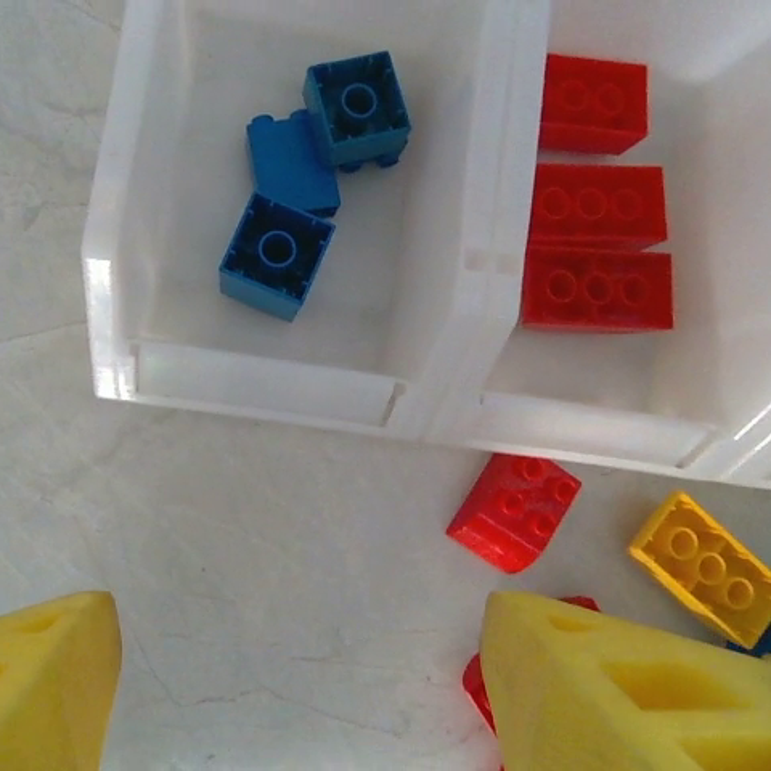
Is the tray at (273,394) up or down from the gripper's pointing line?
down
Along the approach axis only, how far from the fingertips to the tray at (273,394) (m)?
0.131
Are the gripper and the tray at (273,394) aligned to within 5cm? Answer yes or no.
yes
